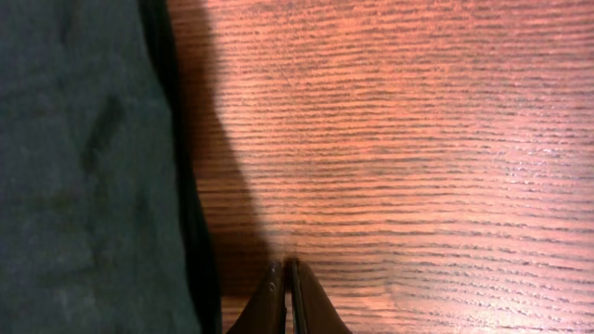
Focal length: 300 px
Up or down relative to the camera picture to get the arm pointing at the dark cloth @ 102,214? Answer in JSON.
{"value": "up"}
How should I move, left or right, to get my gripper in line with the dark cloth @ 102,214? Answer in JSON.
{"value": "left"}
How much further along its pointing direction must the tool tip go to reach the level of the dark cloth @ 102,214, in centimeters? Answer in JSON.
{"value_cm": 1.5}
